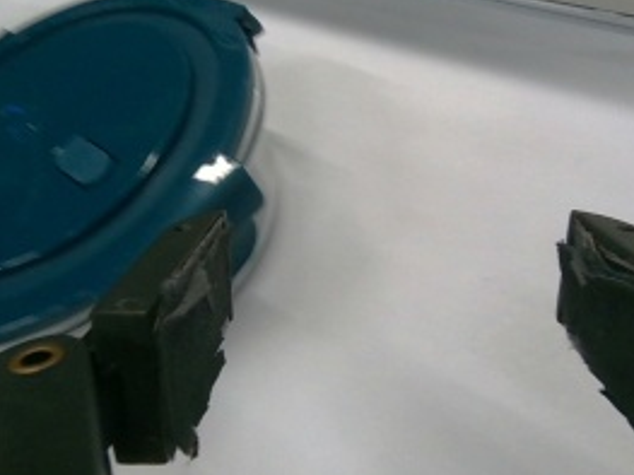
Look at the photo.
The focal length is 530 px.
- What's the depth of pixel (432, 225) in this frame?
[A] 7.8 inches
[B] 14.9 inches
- A
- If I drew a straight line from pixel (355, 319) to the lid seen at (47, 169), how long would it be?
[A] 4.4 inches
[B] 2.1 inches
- A
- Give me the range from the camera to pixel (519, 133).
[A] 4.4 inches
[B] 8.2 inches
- B
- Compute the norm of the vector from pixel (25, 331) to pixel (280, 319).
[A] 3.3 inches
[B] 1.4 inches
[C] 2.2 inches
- A
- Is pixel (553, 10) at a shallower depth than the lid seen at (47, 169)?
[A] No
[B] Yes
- A
